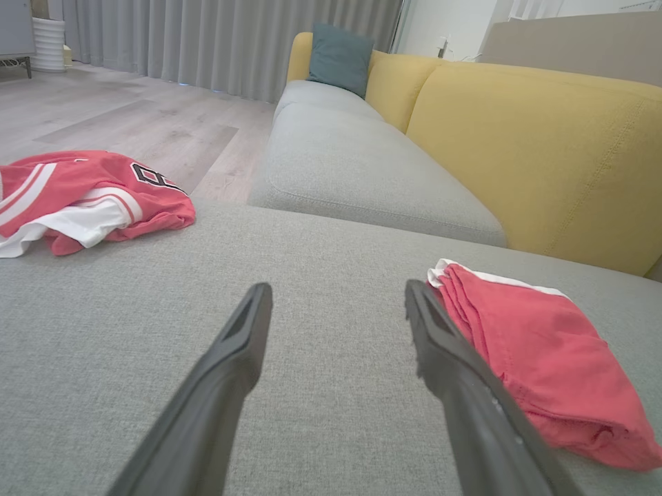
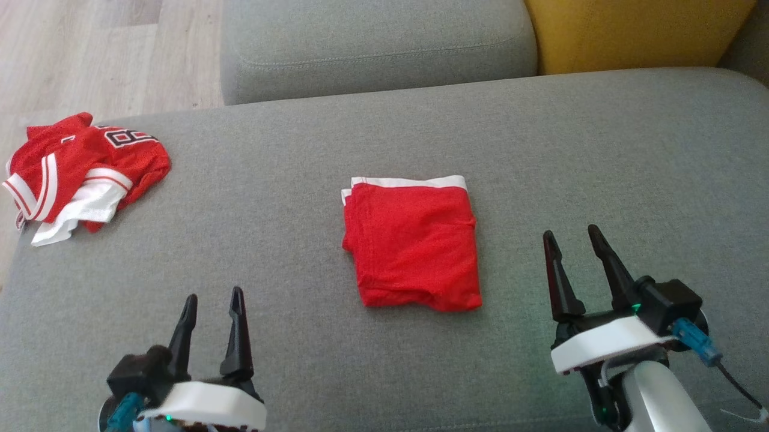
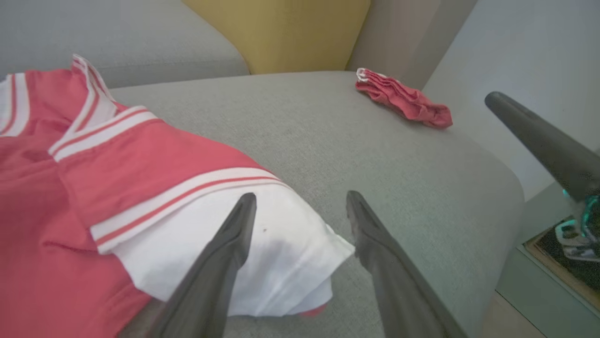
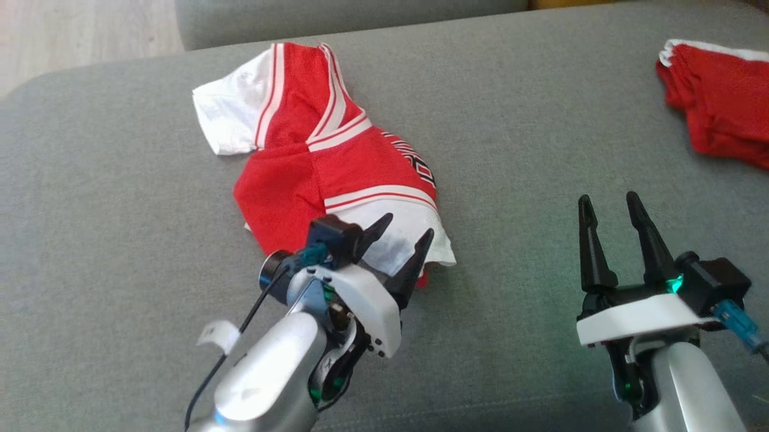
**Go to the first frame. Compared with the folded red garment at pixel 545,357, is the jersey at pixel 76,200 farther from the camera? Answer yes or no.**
Yes.

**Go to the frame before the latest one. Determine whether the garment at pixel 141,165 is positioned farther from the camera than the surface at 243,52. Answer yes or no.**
No.

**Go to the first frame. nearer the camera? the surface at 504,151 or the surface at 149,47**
The surface at 504,151.

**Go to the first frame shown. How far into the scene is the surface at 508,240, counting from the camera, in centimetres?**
79.6 cm.

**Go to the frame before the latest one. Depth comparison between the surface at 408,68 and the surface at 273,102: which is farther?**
The surface at 408,68.

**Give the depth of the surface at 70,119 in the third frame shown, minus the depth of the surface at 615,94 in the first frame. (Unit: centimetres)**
-42.6 cm.

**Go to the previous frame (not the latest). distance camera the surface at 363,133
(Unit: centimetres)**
35.2 cm.

